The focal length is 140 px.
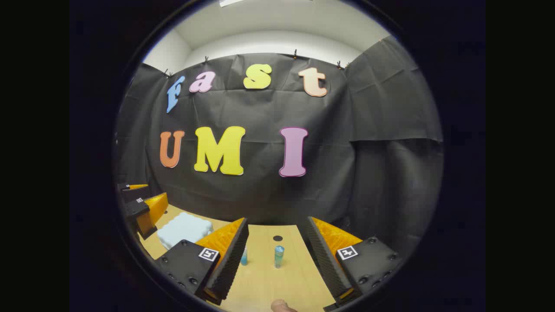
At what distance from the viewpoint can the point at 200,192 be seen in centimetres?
90.1

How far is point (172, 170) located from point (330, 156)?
1165 mm

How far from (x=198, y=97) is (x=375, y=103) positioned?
1.216 metres

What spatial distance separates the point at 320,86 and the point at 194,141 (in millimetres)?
998

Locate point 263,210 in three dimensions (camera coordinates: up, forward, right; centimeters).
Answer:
(-30.8, 90.5, -6.6)

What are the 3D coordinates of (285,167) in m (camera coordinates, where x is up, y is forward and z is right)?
(0.015, 0.852, 0.072)

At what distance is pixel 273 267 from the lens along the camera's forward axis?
0.502m

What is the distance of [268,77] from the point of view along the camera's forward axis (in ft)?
2.655

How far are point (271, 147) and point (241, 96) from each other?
45.1cm

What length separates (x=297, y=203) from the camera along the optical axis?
0.903m

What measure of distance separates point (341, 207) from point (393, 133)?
26.69 inches

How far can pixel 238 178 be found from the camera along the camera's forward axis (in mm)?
870

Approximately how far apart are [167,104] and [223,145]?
0.782 metres

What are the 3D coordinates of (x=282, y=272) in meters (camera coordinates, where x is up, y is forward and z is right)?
(-0.511, 0.461, 0.035)

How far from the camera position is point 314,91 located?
0.830 meters

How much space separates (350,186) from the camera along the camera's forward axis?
3.019 feet

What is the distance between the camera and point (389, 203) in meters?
0.592

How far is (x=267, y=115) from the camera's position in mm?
834
